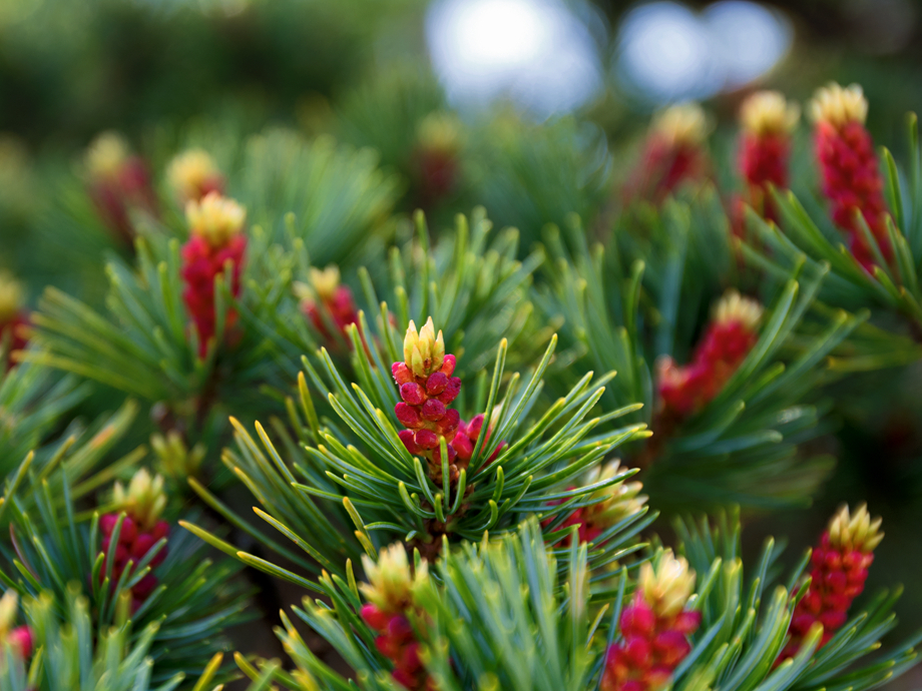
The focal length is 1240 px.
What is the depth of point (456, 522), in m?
0.262
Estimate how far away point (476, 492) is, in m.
0.259
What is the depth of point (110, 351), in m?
0.314
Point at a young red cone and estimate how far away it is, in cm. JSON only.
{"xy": [850, 168], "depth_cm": 31.6}
